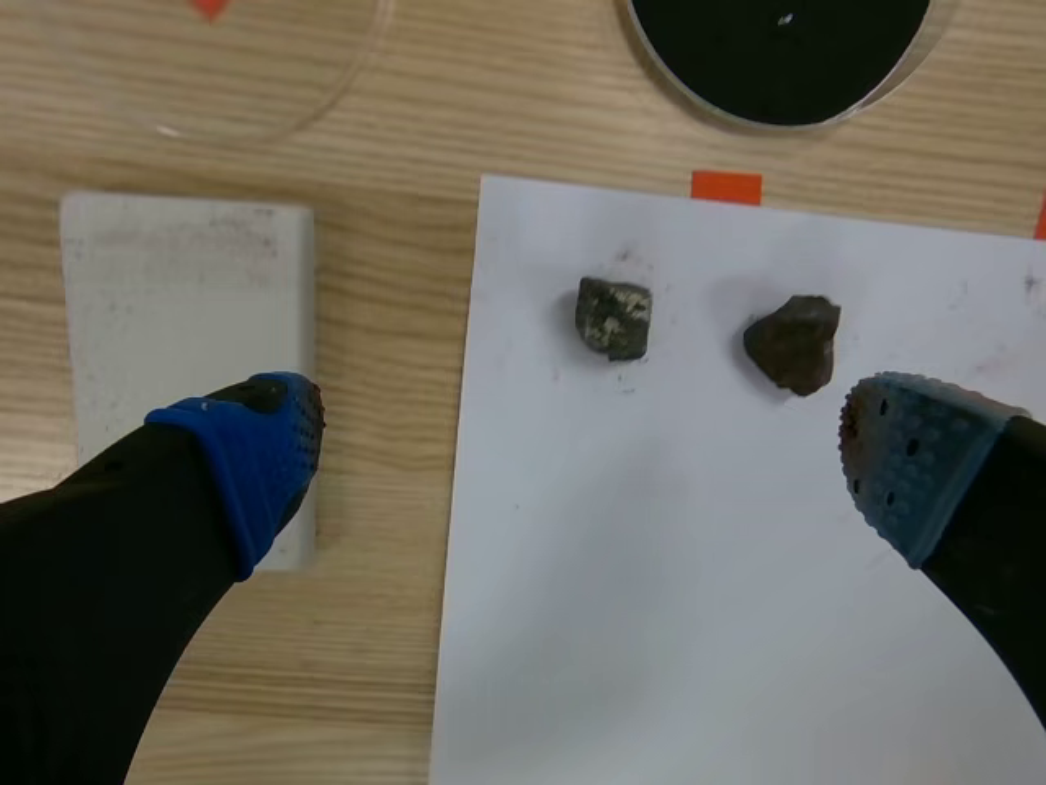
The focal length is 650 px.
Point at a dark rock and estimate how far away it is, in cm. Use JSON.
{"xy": [793, 342], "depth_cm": 17.1}
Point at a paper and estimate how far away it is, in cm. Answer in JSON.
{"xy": [687, 622], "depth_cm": 20.4}
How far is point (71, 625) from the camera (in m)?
0.064
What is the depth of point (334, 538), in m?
0.194
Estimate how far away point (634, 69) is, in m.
0.171
